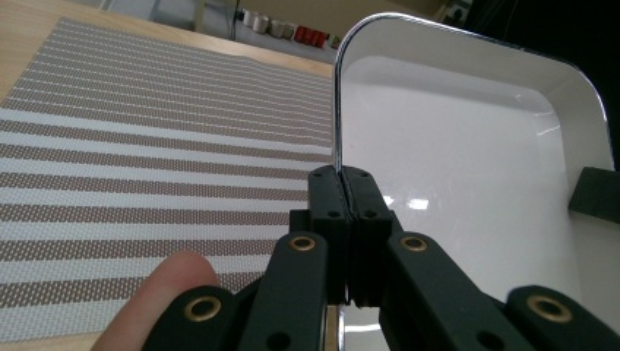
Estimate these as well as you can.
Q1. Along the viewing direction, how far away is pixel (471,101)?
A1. 18.2 centimetres.

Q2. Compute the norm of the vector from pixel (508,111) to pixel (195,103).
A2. 24.4 centimetres.

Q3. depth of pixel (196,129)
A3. 26.2 centimetres.

